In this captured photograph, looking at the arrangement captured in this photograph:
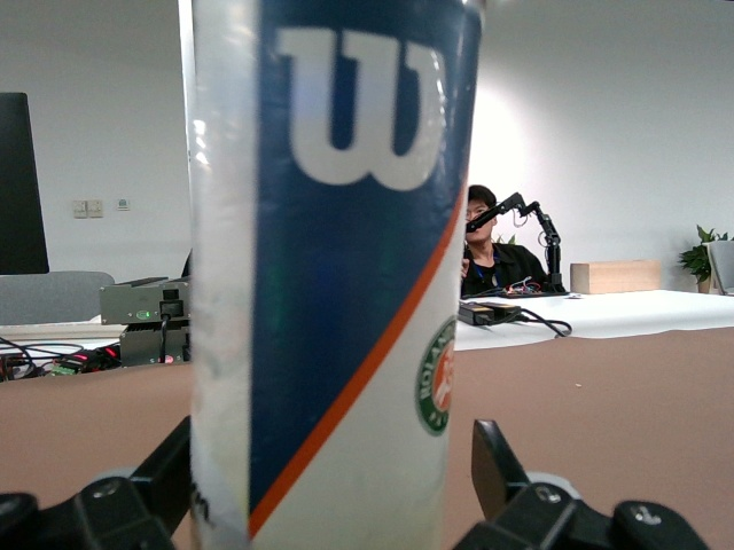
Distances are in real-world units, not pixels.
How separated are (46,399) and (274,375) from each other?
494mm

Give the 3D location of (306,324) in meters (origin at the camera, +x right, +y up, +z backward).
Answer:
(-0.013, -0.009, -0.093)

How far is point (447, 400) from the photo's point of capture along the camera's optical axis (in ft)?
0.370

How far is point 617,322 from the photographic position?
2.704 feet

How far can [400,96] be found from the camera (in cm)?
9.0

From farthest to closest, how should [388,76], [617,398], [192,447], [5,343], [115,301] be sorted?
[5,343], [115,301], [617,398], [192,447], [388,76]

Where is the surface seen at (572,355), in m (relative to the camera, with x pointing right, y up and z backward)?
(0.258, -0.097, -0.564)

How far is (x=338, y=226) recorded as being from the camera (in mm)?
90

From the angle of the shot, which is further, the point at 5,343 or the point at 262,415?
the point at 5,343

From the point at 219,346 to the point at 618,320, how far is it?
35.95 inches

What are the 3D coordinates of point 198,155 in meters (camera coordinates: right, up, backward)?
(-0.038, 0.028, -0.098)

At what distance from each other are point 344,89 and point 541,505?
101 millimetres

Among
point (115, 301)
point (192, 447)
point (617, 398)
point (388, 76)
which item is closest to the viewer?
point (388, 76)

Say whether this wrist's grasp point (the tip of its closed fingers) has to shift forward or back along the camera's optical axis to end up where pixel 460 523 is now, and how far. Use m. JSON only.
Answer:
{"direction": "forward", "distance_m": 0.067}

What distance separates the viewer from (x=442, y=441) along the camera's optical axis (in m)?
0.111

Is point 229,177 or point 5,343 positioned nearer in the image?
point 229,177

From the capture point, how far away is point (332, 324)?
0.093 m

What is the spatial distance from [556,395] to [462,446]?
14.8 cm

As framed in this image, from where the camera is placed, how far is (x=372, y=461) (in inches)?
3.89

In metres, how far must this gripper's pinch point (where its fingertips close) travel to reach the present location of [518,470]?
0.069

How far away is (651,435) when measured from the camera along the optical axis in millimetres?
324

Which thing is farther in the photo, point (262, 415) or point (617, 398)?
point (617, 398)

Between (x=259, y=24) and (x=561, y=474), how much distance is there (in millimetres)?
292

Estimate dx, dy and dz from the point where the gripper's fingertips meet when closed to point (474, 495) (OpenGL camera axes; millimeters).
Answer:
(71, -63, -93)

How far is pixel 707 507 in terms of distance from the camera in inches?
9.31

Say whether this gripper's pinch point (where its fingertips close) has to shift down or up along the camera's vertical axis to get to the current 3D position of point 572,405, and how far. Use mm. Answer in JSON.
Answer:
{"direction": "down", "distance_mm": 49}
